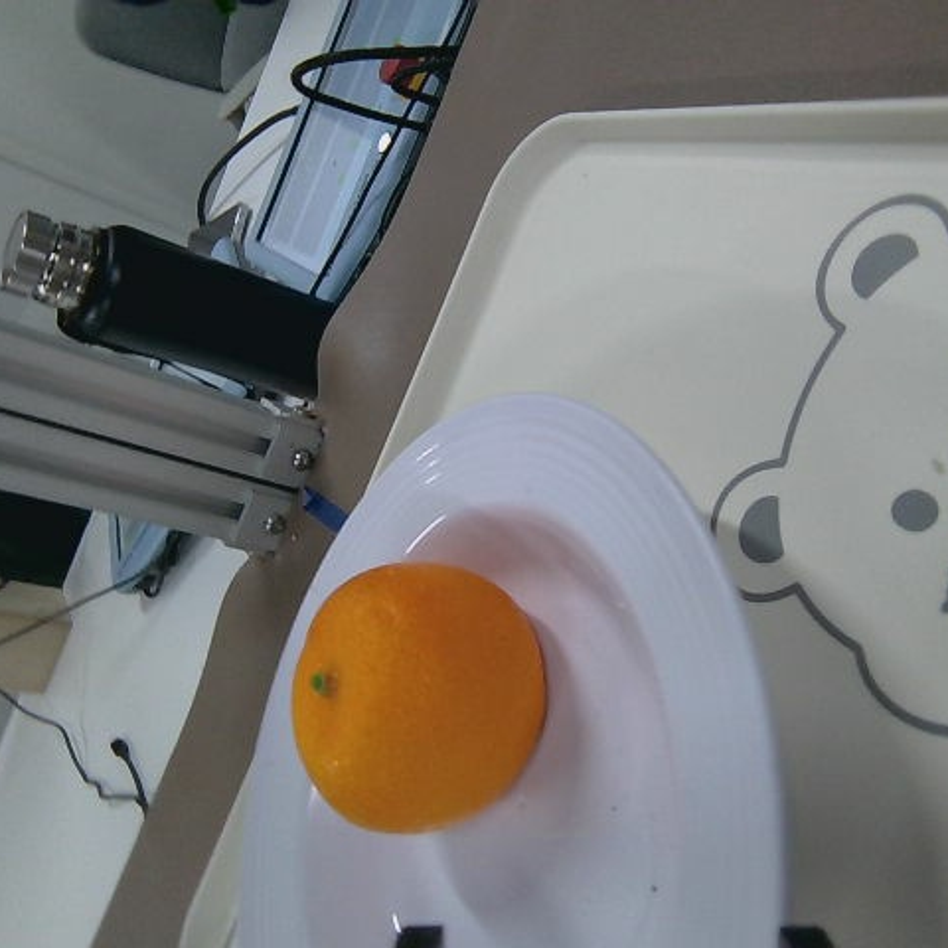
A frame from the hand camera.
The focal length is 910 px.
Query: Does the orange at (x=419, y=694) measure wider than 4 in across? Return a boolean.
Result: False
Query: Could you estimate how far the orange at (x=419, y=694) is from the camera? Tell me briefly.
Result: 7.8 in from the camera.
